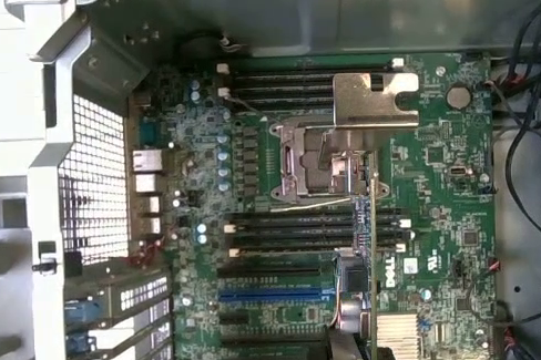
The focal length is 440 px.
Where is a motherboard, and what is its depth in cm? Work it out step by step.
Location: (253, 240)
Edges: (160, 232), (493, 225)
Apparent span = √((493 - 160)² + (232 - 225)²) = 333 px
Real span ≈ 28.9 cm
Distance = focal length · real span / apparent span = 440 · 28.9 / 333 = 38.2 cm
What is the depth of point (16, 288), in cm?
40.1
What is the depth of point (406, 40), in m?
0.36
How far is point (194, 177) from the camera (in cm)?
38.2
